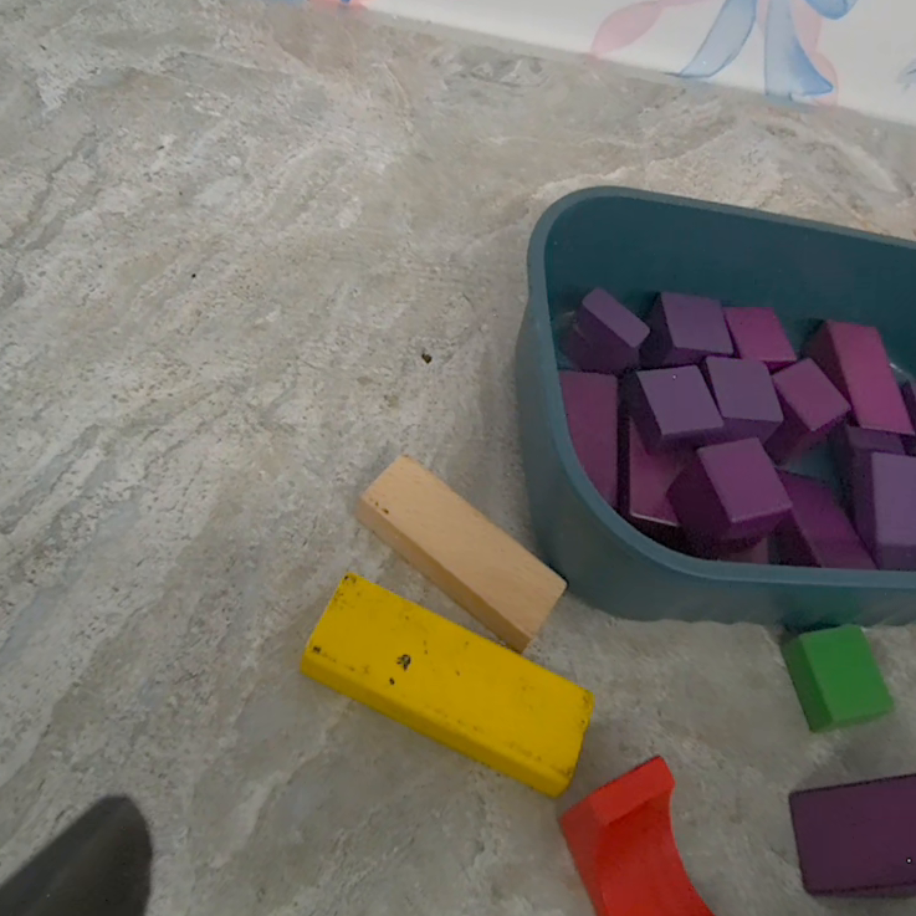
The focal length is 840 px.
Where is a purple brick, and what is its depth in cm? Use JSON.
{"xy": [875, 833], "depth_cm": 26.6}
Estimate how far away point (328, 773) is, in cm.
24.8
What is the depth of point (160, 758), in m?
0.237
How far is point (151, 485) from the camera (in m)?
0.281
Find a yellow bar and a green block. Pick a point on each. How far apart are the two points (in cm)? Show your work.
Yellow bar: at (387, 653), depth ~ 25.9 cm
Green block: at (842, 694), depth ~ 30.1 cm
Gap across the image ~ 15.8 cm
Depth gap = 30.1 - 25.9 = 4.2 cm
Straight-line distance = sqrt(gap across the image**2 + depth gap**2) = sqrt(15.8**2 + 4.2**2) = 16.3 cm
